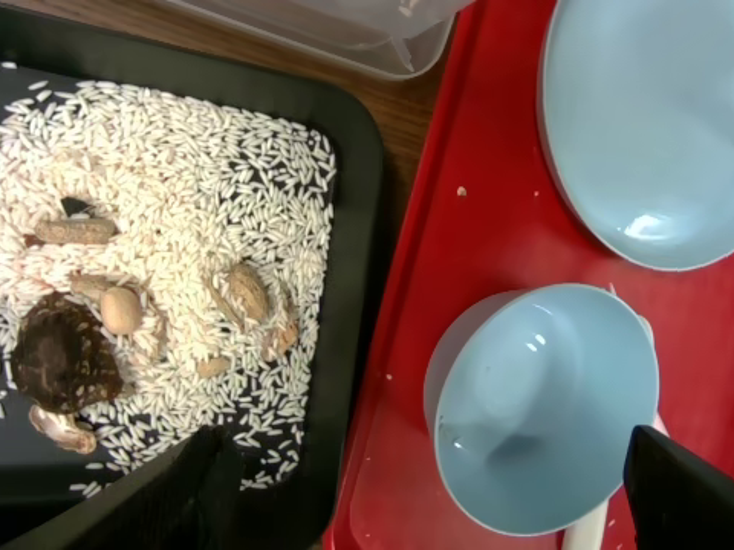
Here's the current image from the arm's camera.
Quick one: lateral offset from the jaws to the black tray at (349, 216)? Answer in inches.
My estimate is 1.3in to the left.
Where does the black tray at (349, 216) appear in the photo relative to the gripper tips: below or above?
The black tray at (349, 216) appears above the gripper tips in the photo.
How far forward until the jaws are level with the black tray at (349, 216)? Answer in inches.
Estimated 4.9in.
